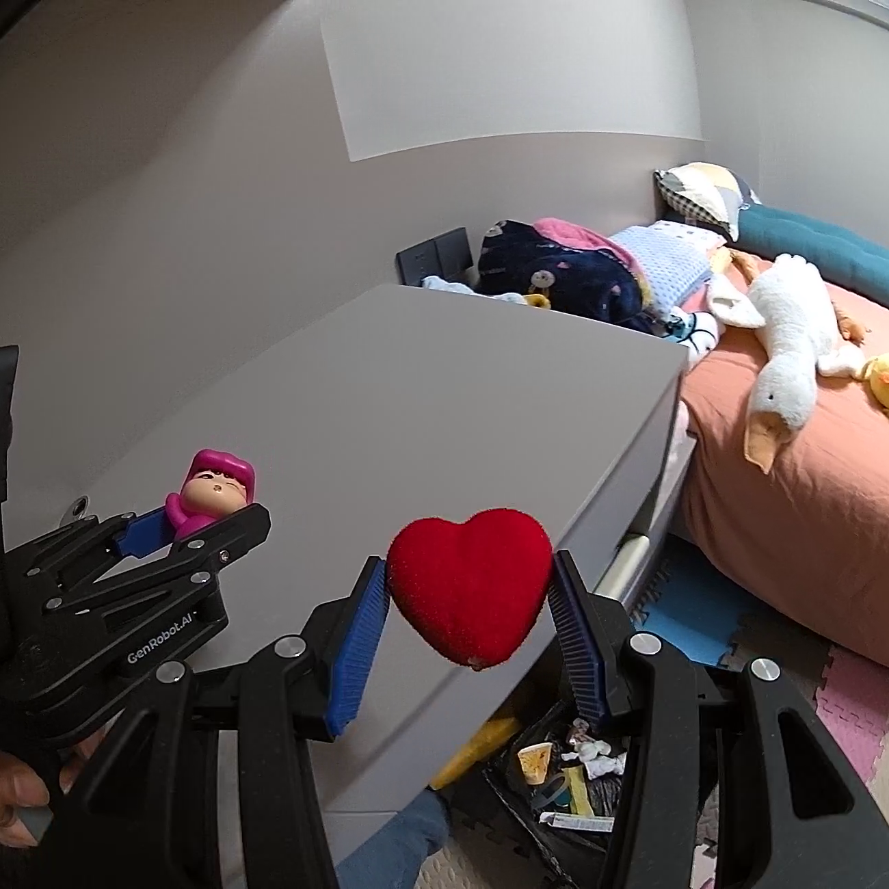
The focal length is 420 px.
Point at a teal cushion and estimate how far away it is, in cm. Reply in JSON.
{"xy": [764, 239], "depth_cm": 125.0}
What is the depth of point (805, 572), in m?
0.667
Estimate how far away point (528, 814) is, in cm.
56.9
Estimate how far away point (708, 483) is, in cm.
75.7
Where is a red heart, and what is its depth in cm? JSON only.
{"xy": [468, 585], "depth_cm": 10.7}
